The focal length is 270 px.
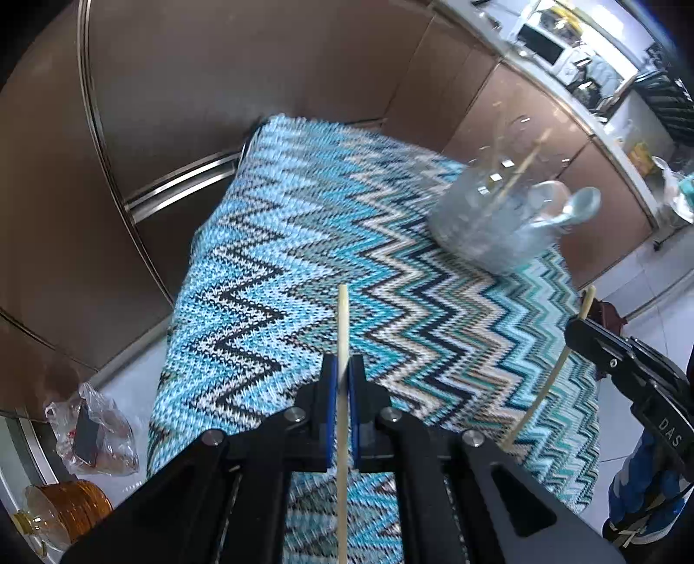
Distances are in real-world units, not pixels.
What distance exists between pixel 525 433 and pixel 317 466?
0.269m

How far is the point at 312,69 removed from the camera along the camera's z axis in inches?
11.40

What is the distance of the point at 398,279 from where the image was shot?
0.250 meters

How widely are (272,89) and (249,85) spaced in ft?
0.136

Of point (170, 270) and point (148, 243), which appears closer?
point (148, 243)

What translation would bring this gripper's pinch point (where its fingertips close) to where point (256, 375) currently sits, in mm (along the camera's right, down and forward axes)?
(-62, 25, 45)

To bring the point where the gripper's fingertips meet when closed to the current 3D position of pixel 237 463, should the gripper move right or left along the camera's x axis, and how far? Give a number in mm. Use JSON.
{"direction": "left", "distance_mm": 30}

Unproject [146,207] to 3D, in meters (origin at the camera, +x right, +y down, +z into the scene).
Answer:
(-0.267, -0.114, 0.274)

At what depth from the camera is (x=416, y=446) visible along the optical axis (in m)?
0.062

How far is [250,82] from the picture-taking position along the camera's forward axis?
246 mm

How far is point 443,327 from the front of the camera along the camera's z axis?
0.240 meters

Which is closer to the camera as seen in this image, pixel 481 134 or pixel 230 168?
pixel 230 168

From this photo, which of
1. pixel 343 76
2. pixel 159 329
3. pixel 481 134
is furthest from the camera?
pixel 481 134

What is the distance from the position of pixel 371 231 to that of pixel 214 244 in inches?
6.07

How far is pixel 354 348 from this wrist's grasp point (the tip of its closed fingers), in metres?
0.077

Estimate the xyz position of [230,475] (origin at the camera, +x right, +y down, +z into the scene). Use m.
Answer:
(-0.032, 0.053, 0.058)

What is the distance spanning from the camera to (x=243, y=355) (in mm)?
179

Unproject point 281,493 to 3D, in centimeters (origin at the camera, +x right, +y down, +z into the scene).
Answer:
(-1.5, 4.9, 5.0)

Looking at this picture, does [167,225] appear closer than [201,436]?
No

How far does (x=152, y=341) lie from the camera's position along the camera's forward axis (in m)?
0.520

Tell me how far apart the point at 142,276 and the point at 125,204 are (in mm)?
154

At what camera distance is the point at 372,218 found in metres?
0.278

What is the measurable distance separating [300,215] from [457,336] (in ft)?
0.639

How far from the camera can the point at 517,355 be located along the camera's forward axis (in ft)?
0.825

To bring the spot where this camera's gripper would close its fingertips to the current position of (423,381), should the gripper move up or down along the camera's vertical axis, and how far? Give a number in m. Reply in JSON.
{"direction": "down", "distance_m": 0.041}

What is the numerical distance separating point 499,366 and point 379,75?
1.726ft

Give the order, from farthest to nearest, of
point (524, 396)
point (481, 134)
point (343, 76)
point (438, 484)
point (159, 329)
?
1. point (481, 134)
2. point (159, 329)
3. point (343, 76)
4. point (524, 396)
5. point (438, 484)
